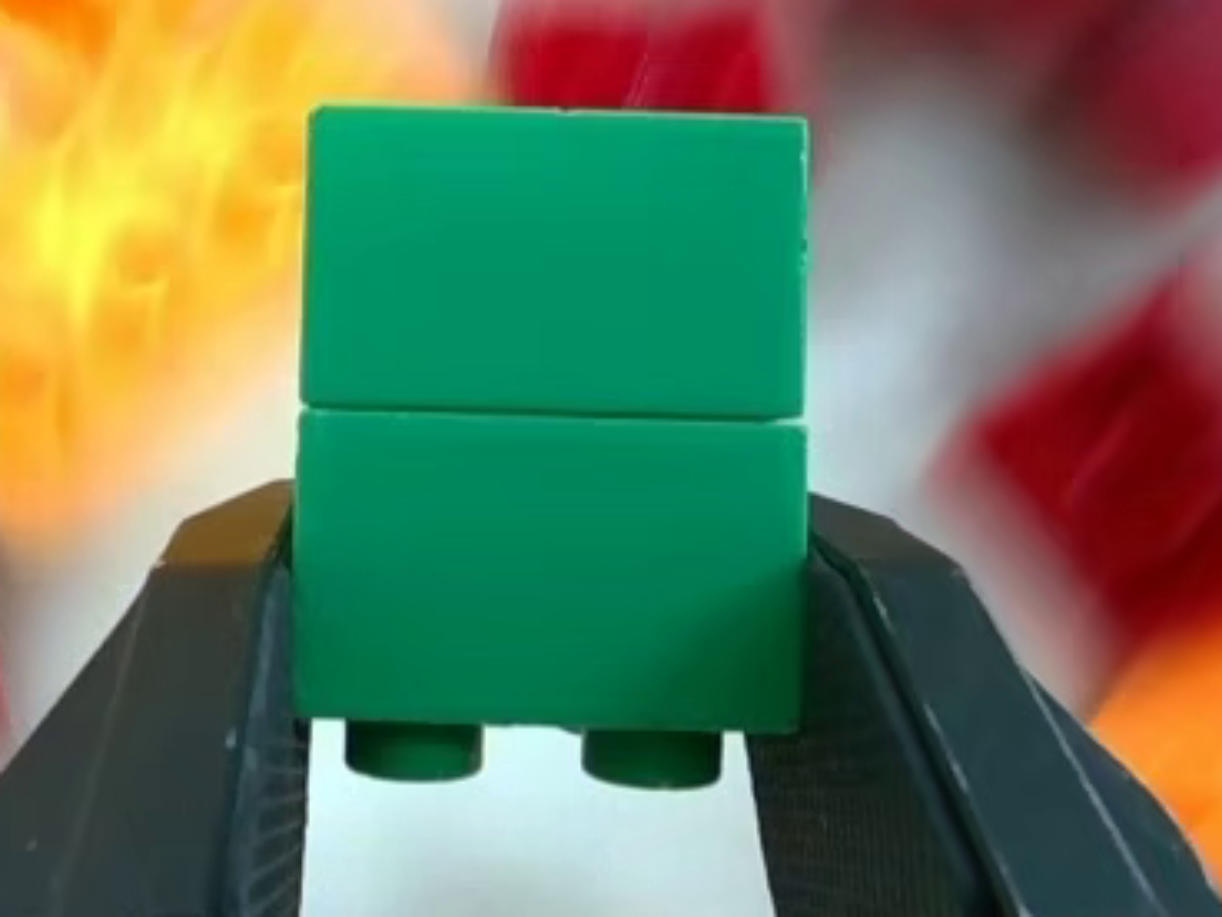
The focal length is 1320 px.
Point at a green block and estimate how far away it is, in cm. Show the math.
Pixel: (506, 260)
Endpoints: (308, 256), (806, 269)
Apparent span = √((806 - 308)² + (269 - 256)²) = 498 px
True span ≈ 3.2 cm
Distance from the camera = focal length × true span / apparent span = 1320 × 3.2 / 498 = 8.5 cm
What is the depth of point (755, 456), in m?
0.083
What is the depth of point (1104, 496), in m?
0.147
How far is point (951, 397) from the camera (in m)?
0.153
